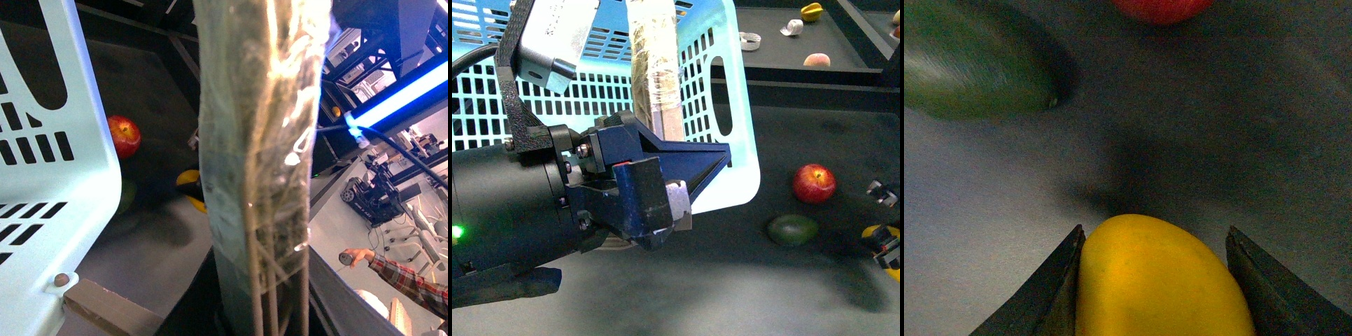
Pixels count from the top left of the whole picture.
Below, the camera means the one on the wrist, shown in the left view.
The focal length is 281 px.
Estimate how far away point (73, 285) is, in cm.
13.4
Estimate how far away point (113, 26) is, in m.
0.70
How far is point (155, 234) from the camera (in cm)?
50.0
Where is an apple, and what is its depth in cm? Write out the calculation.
Pixel: (124, 135)
Opposite edges: (120, 116), (132, 154)
Size in the image = sqrt((132 - 120)^2 + (154 - 116)^2) = 40 px
True size: about 7.4 cm
Distance = focal length * true size / size in the image = 281 * 7.4 / 40 = 52.0 cm
